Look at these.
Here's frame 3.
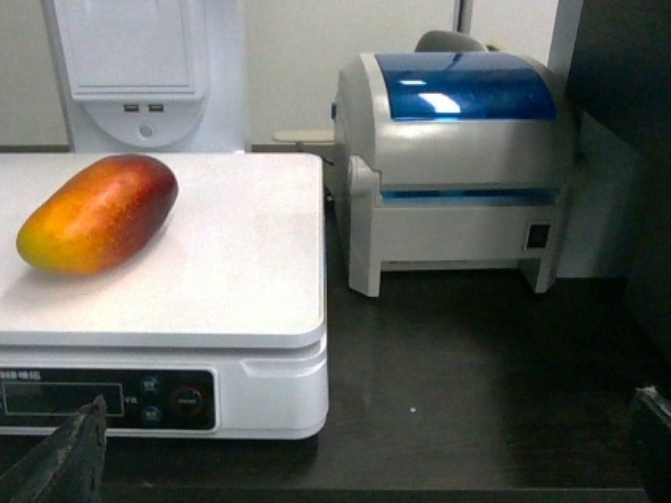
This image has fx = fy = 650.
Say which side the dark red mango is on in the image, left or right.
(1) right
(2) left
2
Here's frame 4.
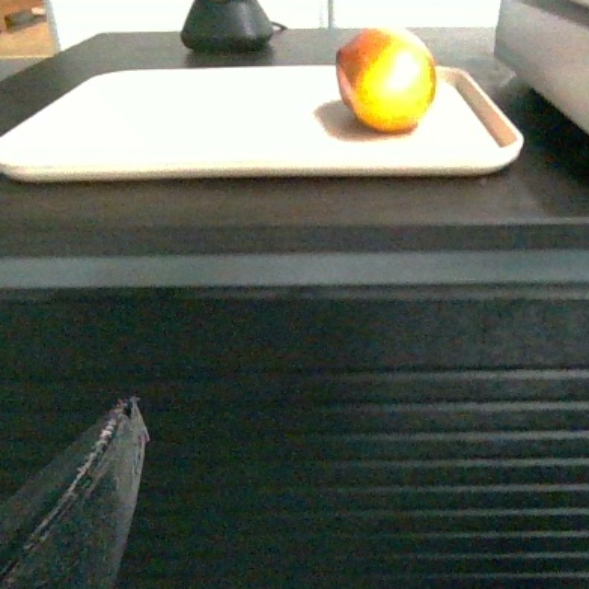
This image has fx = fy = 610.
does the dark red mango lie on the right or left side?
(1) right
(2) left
1
